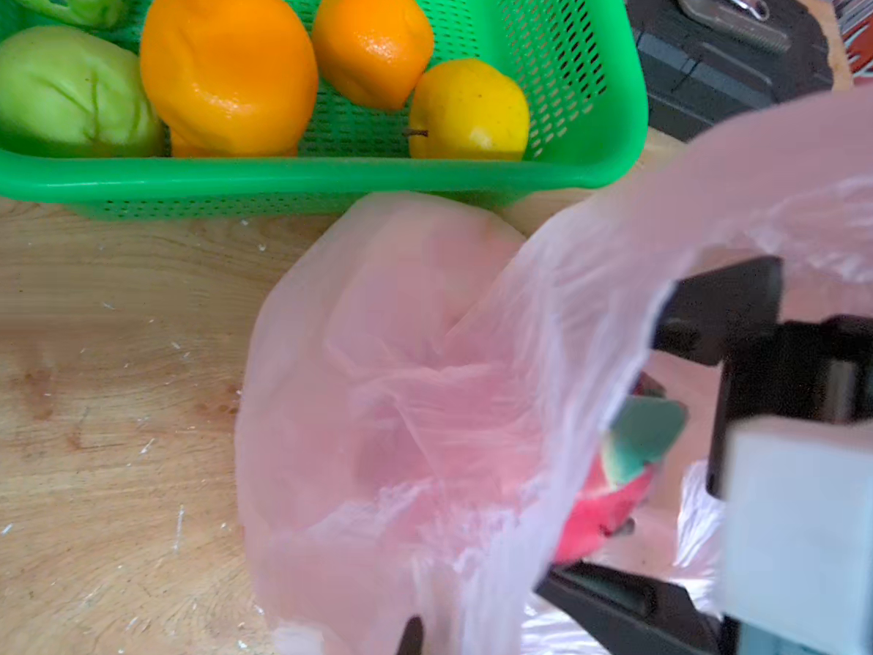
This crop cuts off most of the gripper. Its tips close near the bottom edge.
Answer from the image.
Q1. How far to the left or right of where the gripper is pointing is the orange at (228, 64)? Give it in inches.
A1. 3 left

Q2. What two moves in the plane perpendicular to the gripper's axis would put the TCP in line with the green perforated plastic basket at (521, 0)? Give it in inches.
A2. 3 right; 6 up

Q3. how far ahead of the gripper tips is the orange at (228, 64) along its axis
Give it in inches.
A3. 7

